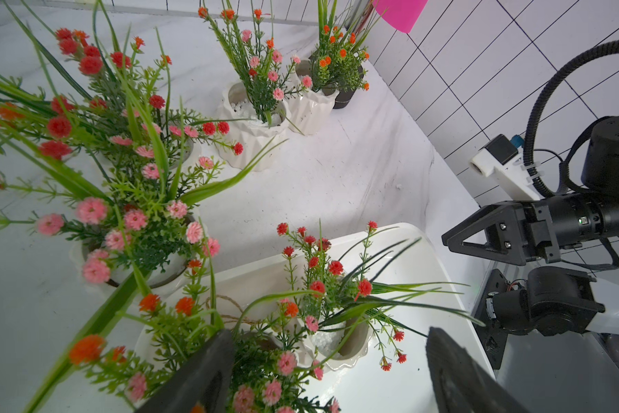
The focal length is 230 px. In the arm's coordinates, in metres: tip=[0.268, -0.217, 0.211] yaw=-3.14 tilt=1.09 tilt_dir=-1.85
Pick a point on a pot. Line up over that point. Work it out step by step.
Pot: at (248, 132)
Going straight down, the gripper lands at: (275, 345)
Error right in the image ≈ -0.040 m
Error up in the image ≈ 0.208 m
Image right, in the arm's axes = (cos(yaw), sin(yaw)) = (cos(-3.14), sin(-3.14)) = (-1.000, -0.002)
Image up, in the arm's axes = (-sin(yaw), cos(yaw)) = (0.002, -1.000)
Move = error right × image right + error up × image up = -0.040 × (-1.000, -0.002) + 0.208 × (0.002, -1.000) = (0.040, -0.208) m
Goal = tip + move = (0.268, -0.217) + (0.040, -0.208) = (0.308, -0.425) m
Distance to move = √(0.040² + (-0.208)²) = 0.212 m
Lined up to begin with (within 0.02 m)? 0.212 ≥ 0.02, so no
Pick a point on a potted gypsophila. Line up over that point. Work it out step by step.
Potted gypsophila: at (253, 99)
Going straight down, the gripper lands at: (275, 345)
Error right in the image ≈ -0.044 m
Error up in the image ≈ 0.230 m
Image right, in the arm's axes = (cos(yaw), sin(yaw)) = (cos(-3.14), sin(-3.14)) = (-1.000, -0.002)
Image up, in the arm's axes = (-sin(yaw), cos(yaw)) = (0.002, -1.000)
Move = error right × image right + error up × image up = -0.044 × (-1.000, -0.002) + 0.230 × (0.002, -1.000) = (0.044, -0.230) m
Goal = tip + move = (0.268, -0.217) + (0.044, -0.230) = (0.312, -0.447) m
Distance to move = √(0.044² + (-0.230)²) = 0.234 m
Lined up to begin with (within 0.02 m)? 0.234 ≥ 0.02, so no
